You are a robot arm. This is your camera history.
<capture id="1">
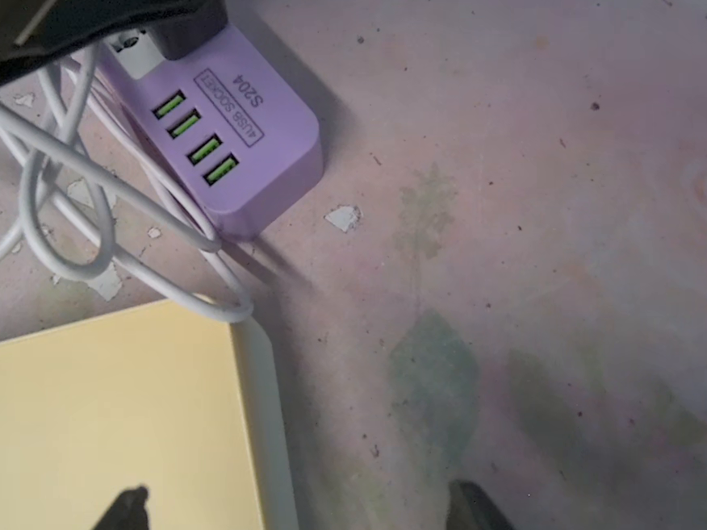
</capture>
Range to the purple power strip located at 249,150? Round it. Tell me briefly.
0.18 m, roughly.
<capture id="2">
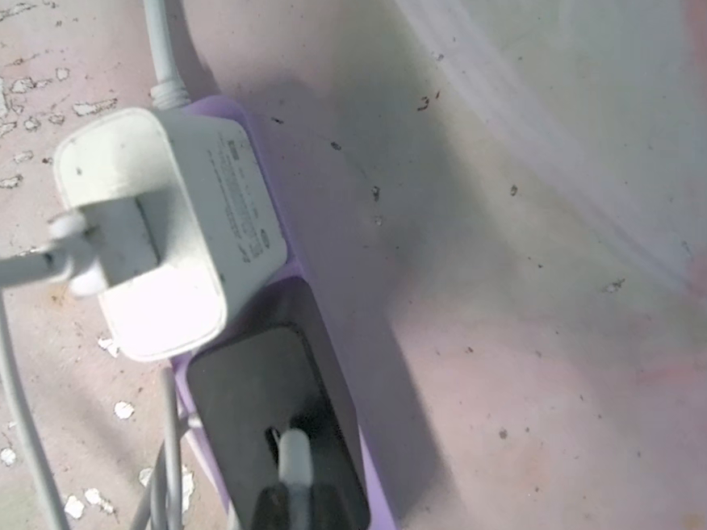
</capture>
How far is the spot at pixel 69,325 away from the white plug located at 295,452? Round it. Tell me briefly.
Straight line: 0.13 m.
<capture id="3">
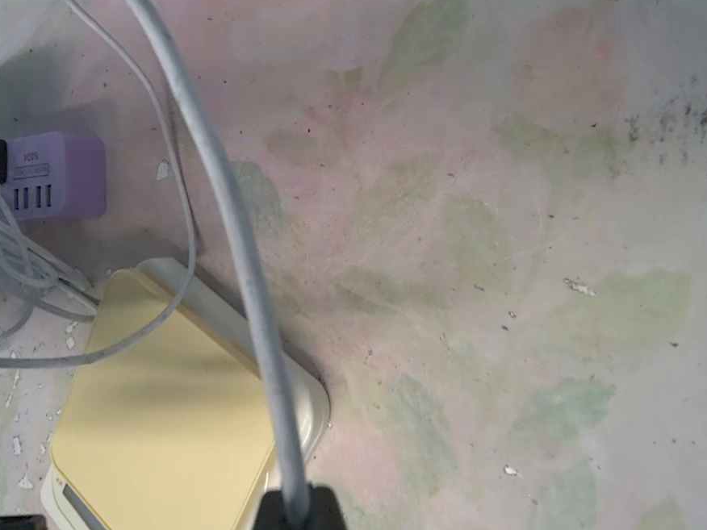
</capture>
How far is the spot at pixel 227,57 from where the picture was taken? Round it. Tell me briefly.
About 0.30 m from the camera.
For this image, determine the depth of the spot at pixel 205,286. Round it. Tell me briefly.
0.30 m from the camera.
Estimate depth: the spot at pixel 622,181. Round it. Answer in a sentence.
The depth is 0.23 m.
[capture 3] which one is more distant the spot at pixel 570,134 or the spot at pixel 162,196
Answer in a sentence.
The more distant is the spot at pixel 162,196.
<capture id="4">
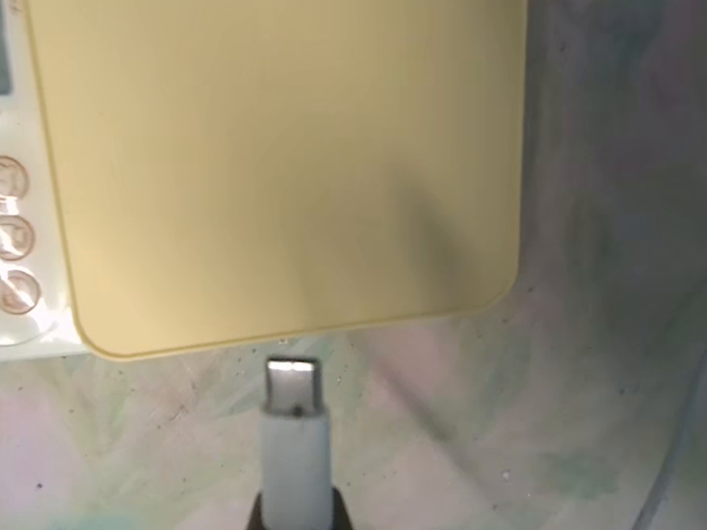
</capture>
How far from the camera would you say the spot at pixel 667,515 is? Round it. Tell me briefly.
0.27 m.
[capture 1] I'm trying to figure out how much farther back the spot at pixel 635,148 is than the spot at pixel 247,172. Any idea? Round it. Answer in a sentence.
It's 0.04 m deeper.
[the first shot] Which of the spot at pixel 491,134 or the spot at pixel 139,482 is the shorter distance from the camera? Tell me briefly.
the spot at pixel 139,482
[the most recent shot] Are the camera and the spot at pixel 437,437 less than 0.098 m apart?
No
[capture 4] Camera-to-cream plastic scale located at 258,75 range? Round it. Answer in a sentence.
That's 0.13 m.
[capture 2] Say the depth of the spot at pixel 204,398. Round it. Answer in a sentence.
The spot at pixel 204,398 sits about 0.14 m away.
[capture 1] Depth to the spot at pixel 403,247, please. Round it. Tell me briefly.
Roughly 0.21 m.
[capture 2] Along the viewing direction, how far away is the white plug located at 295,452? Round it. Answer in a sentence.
The camera is 0.11 m from the white plug located at 295,452.
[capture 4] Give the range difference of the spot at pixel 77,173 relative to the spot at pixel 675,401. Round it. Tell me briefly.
Something like -0.13 m.
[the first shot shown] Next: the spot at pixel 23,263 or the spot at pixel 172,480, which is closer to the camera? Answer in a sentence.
The spot at pixel 172,480 is the nearer one.
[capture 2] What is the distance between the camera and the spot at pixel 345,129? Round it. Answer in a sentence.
I'd estimate 0.19 m.
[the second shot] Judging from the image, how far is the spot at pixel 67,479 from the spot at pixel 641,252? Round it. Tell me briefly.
About 0.22 m apart.
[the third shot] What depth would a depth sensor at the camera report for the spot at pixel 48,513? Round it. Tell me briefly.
Roughly 0.35 m from the viewpoint.
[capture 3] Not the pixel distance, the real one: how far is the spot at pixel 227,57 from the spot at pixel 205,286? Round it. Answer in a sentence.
I'd say 0.12 m.
